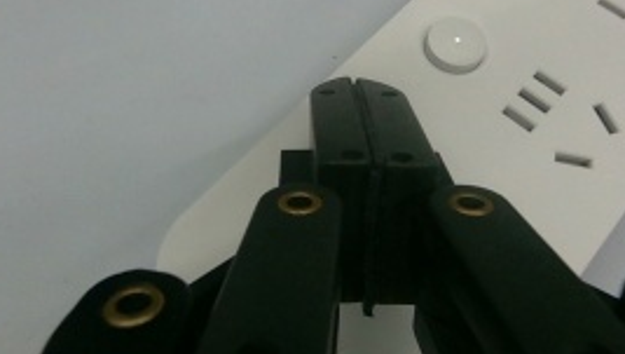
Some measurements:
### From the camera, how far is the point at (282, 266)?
63 mm

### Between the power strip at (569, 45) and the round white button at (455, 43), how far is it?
28 mm

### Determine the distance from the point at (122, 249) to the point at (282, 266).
86 mm

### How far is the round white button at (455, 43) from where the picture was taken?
119 mm

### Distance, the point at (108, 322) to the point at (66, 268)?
86 mm

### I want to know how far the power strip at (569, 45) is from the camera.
120 mm

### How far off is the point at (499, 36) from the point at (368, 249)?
71 mm

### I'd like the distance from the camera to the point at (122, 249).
135 mm

